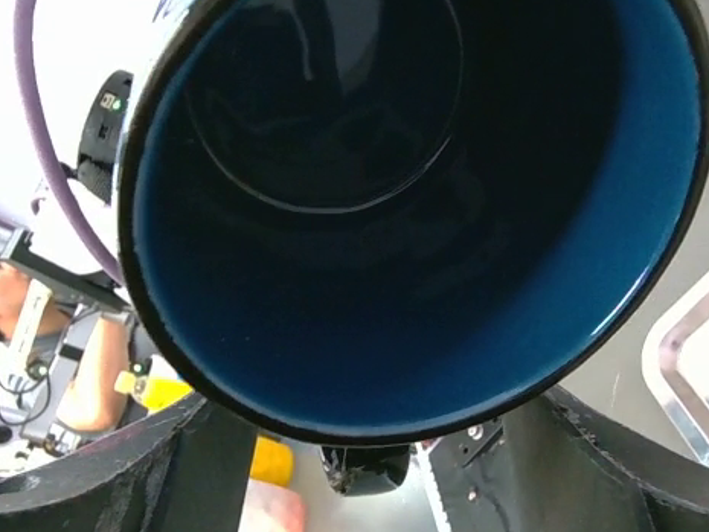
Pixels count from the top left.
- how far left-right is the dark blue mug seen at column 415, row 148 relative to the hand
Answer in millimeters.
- Right by 8 mm
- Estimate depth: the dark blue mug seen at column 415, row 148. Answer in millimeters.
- 144 mm
